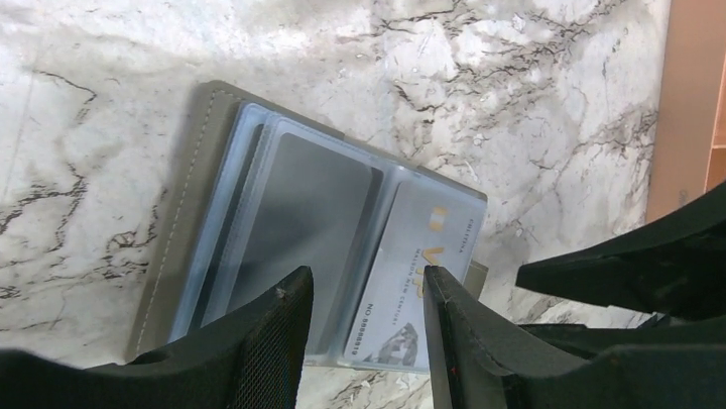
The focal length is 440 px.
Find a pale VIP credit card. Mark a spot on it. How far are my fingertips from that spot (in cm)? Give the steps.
Where the fingertips would meet: at (368, 275), depth: about 14.9 cm
Pale VIP credit card: at (437, 215), depth: about 21.2 cm
Forward = object depth - fingertip depth = 21.2 - 14.9 = 6.3 cm
Right of the fingertips: about 3.0 cm
Down from the fingertips: about -2.1 cm
Straight-line distance = sqrt(forward^2 + right^2 + down^2) = sqrt(6.3^2 + 3.0^2 + (-2.1)^2) = 7.3 cm
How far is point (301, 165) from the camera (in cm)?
16.6
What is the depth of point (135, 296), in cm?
15.2
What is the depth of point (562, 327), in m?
0.194
